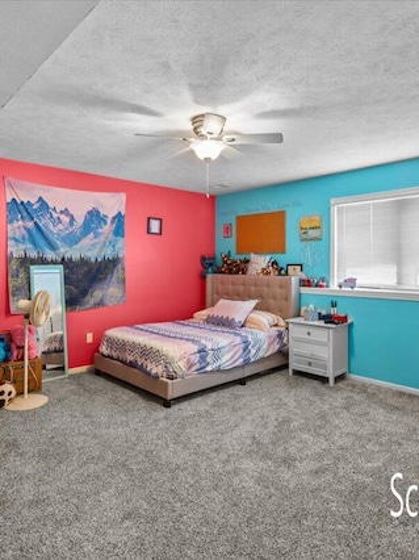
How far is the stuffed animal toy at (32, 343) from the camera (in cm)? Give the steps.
Edge pixels: (17, 326), (21, 360)
Actual size ≈ 34.9 cm
Size in pixels = √((21 − 17)² + (360 − 326)²) = 34 px
Focal length ≈ 380 px
Distance from the camera = focal length × actual size ÷ size in pixels = 380 × 34.9 ÷ 34 = 390.1 cm
